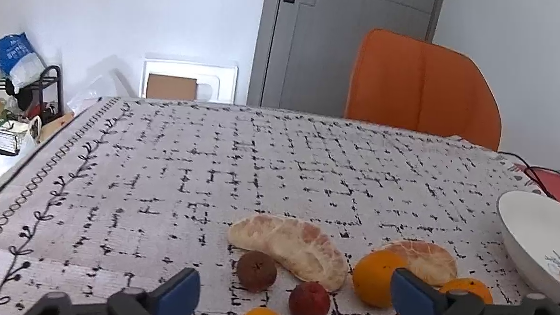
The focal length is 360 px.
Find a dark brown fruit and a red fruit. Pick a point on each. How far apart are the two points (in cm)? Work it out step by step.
Dark brown fruit: pixel (257, 271), depth ≈ 21.1 cm
Red fruit: pixel (309, 301), depth ≈ 19.8 cm
Offset across the image ≈ 3.5 cm
Depth offset = 21.1 − 19.8 = 1.3 cm
Total distance = √(offset across the image² + depth offset²) = √(3.5² + 1.3²) = 3.7 cm
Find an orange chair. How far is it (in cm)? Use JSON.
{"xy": [423, 89], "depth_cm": 84.0}
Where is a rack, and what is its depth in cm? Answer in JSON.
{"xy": [10, 99], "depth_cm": 129.7}
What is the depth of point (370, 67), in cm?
72.7
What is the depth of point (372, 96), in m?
0.733
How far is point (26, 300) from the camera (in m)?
0.158
